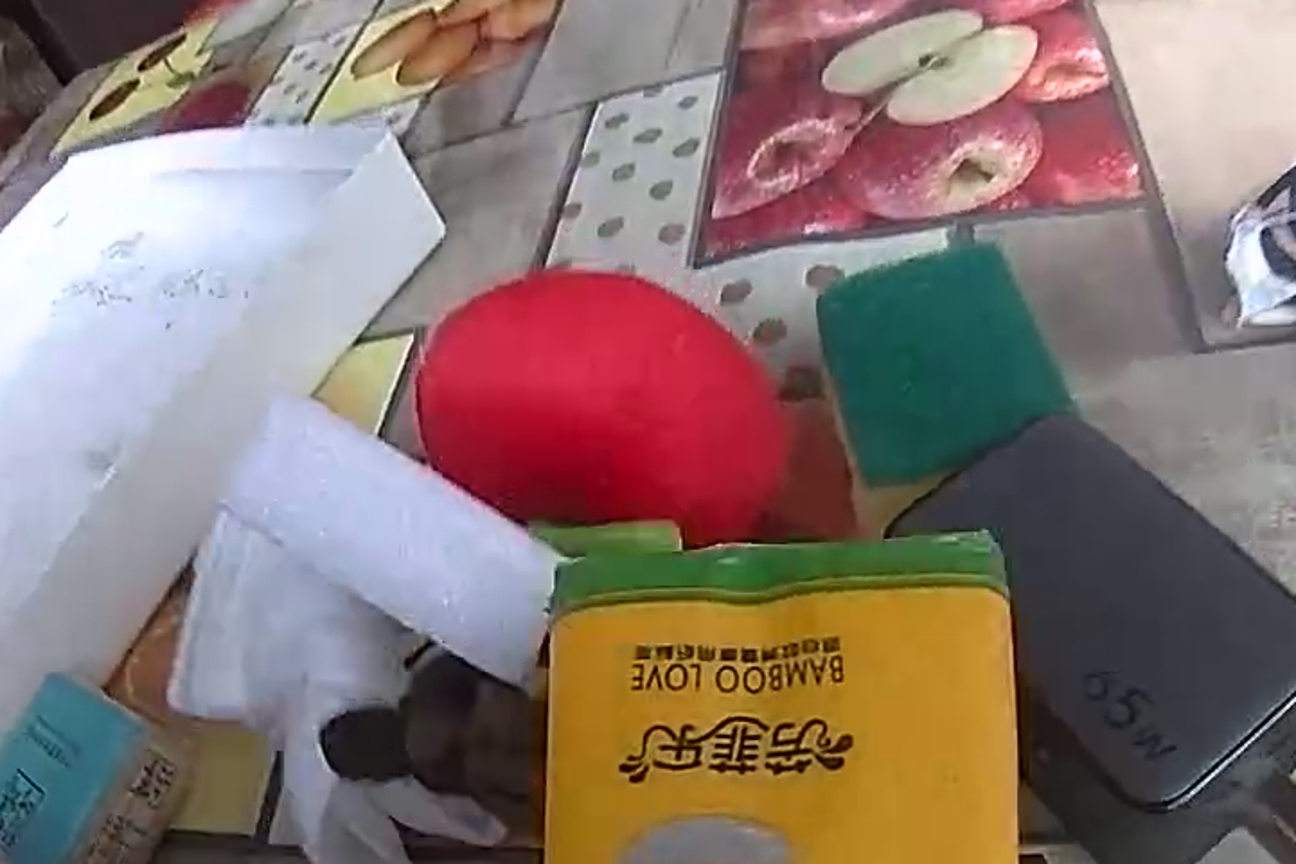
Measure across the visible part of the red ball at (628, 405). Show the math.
Physical size ≈ 6.7 cm
Edges: (419, 375), (786, 428)
Size in pixels = sqrt((786 - 419)^2 + (428 - 375)^2) = 371 px
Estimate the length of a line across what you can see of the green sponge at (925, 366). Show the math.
Physical size ≈ 4.1 cm
Edges: (833, 393), (1039, 334)
Size in pixels = sqrt((1039 - 833)^2 + (393 - 334)^2) = 214 px
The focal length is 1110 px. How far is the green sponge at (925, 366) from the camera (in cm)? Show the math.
Depth = focal length * physical size / size in pixels = 1110 * 4.1 / 214 = 21.3 cm
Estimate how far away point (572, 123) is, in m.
0.35
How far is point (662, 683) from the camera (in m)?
0.11
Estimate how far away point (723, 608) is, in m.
0.11
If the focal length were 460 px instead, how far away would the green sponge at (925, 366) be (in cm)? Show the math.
Depth = focal length * physical size / size in pixels = 460 * 4.1 / 214 = 8.8 cm
